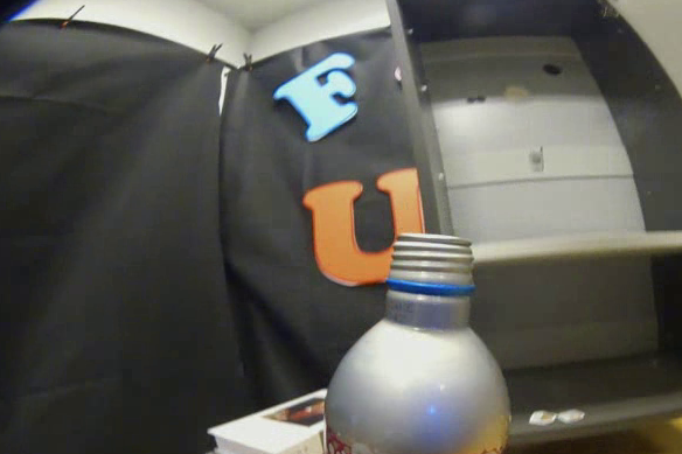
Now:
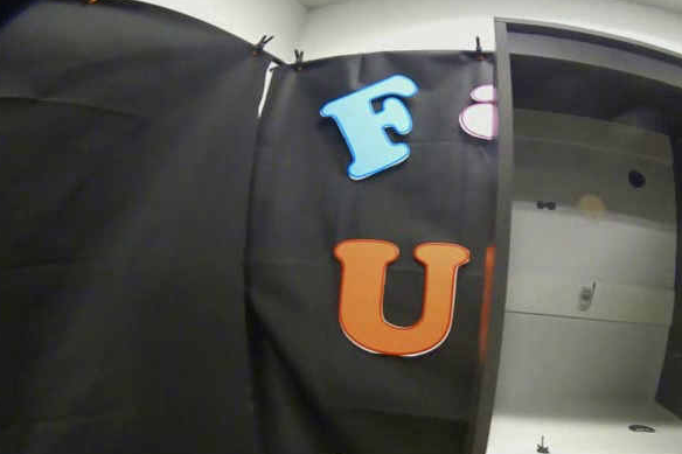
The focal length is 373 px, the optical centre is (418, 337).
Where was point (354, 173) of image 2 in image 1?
[311, 136]
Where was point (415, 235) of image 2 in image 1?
[374, 170]
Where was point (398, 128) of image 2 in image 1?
[344, 93]
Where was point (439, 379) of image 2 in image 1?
hidden
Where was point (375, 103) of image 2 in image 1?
[320, 78]
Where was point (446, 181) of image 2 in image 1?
[395, 124]
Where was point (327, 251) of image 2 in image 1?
[296, 203]
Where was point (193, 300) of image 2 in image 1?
[174, 258]
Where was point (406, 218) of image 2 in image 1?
[364, 160]
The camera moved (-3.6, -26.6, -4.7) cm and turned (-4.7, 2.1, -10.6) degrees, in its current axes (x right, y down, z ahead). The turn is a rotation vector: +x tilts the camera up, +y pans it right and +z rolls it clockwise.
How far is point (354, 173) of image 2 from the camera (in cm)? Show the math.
Match in image 1: (311, 136)
Lens distortion: too large to triangulate
Depth ≈ 81.2 cm
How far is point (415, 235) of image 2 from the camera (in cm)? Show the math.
Match in image 1: (374, 170)
Lens distortion: too large to triangulate
Depth ≈ 80.3 cm
